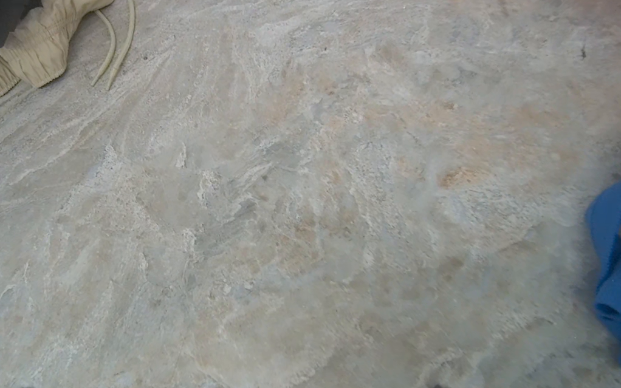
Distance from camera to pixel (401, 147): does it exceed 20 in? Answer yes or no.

No

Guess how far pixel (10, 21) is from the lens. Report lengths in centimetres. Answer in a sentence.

Pixel (10, 21) appears at a camera distance of 33.7 cm.

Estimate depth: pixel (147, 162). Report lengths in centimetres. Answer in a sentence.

Pixel (147, 162) is at a depth of 35.0 cm.

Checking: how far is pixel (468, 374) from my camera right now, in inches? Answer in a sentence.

Pixel (468, 374) has a depth from the camera of 10.3 in.

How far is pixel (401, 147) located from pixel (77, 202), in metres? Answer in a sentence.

The distance separating pixel (401, 147) and pixel (77, 202) is roughly 0.280 m.

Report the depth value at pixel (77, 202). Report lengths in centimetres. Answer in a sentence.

The distance between the lens and pixel (77, 202) is 33.9 cm.

